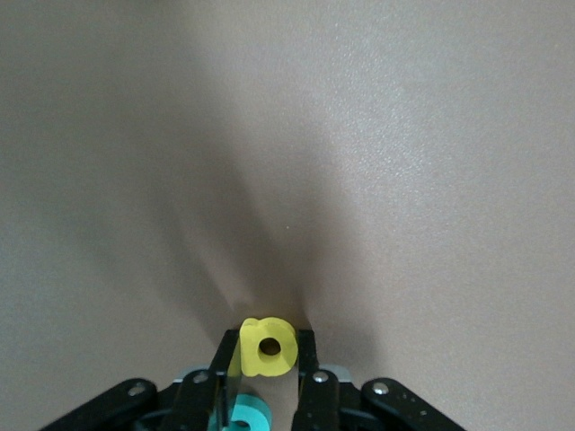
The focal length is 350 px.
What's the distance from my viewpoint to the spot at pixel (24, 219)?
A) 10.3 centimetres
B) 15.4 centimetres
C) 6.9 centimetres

B

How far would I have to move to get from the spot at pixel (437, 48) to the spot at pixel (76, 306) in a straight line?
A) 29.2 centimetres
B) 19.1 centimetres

B

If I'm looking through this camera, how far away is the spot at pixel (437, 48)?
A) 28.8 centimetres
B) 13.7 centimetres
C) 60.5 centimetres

B

